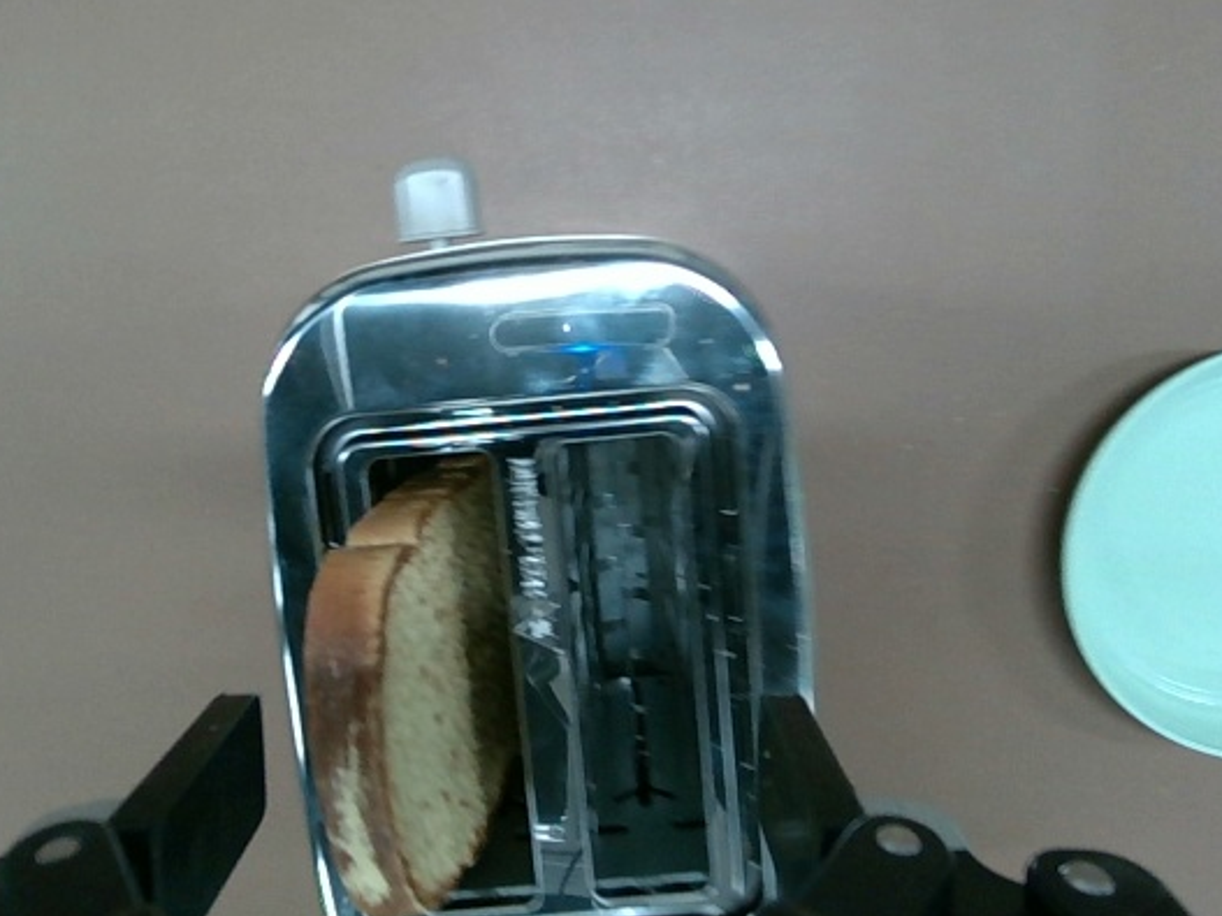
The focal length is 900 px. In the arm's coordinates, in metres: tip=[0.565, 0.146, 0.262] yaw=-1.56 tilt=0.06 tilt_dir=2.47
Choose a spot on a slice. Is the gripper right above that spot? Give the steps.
Slice: at (409, 703)
Going straight down, the gripper lands at: (543, 558)
Error right in the image ~ -0.032 m
Error up in the image ~ -0.026 m
Image right, in the arm's axes = (cos(yaw), sin(yaw)) = (cos(-1.56), sin(-1.56)) = (0.011, -1.000)
Image up, in the arm's axes = (-sin(yaw), cos(yaw)) = (1.000, 0.011)
Move = error right * image right + error up * image up = -0.032 * (0.011, -1.000) + (-0.026) * (1.000, 0.011) = (-0.026, 0.032) m
Goal = tip + move = (0.565, 0.146) + (-0.026, 0.032) = (0.539, 0.178) m
Length of the move = sqrt((-0.026)**2 + 0.032**2) = 0.041 m
Lined up (within 0.02 m)? 0.041 >= 0.02, so no
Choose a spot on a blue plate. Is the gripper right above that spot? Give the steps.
Blue plate: at (1181, 555)
Going straight down, the gripper lands at: (543, 558)
Error right in the image ~ 0.292 m
Error up in the image ~ -0.062 m
Image right, in the arm's axes = (cos(yaw), sin(yaw)) = (cos(-1.56), sin(-1.56)) = (0.011, -1.000)
Image up, in the arm's axes = (-sin(yaw), cos(yaw)) = (1.000, 0.011)
Move = error right * image right + error up * image up = 0.292 * (0.011, -1.000) + (-0.062) * (1.000, 0.011) = (-0.059, -0.293) m
Goal = tip + move = (0.565, 0.146) + (-0.059, -0.293) = (0.506, -0.147) m
Length of the move = sqrt((-0.059)**2 + (-0.293)**2) = 0.299 m
Lined up (within 0.02 m)? 0.299 >= 0.02, so no
